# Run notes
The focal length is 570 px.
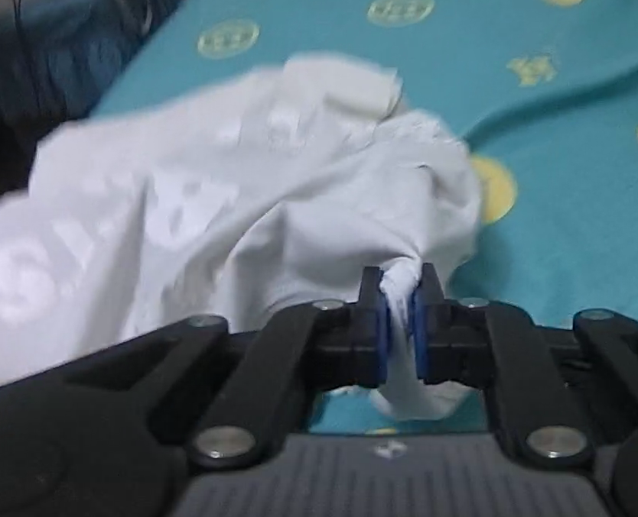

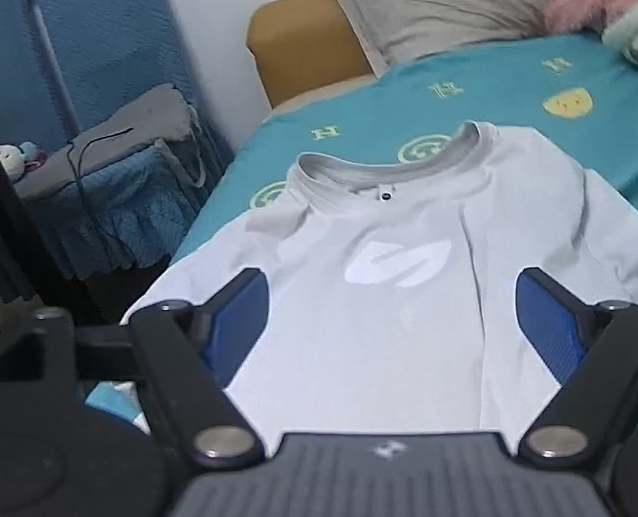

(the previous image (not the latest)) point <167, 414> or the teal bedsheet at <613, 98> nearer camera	point <167, 414>
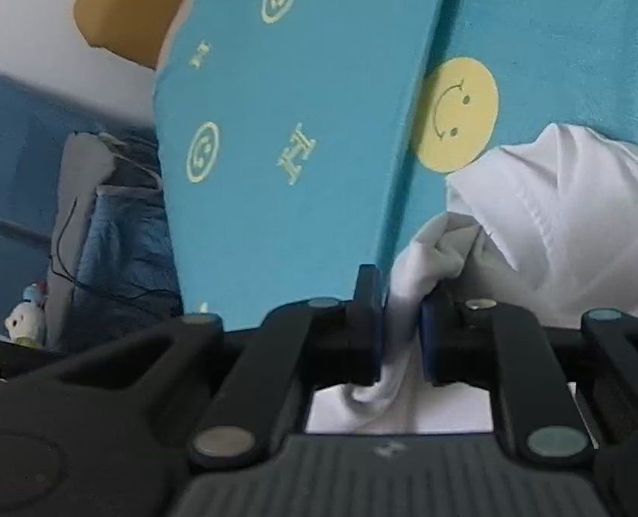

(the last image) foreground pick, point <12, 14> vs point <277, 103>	point <277, 103>
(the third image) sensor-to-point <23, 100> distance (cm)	116.2
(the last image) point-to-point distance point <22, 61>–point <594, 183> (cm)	129.0
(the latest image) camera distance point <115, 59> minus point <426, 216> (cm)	86.7
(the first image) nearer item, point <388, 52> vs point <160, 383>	point <160, 383>
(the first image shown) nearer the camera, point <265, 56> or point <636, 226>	point <636, 226>
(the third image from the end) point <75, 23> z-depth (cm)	89.1
